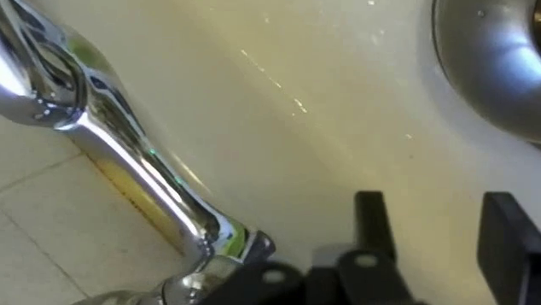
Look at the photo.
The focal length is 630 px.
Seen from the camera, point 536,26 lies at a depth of thirty-eight centimetres.
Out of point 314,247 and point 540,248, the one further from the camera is point 314,247.
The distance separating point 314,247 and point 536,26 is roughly twenty-two centimetres.
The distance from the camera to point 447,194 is fifty-three centimetres.
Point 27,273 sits thirty centimetres from the camera.
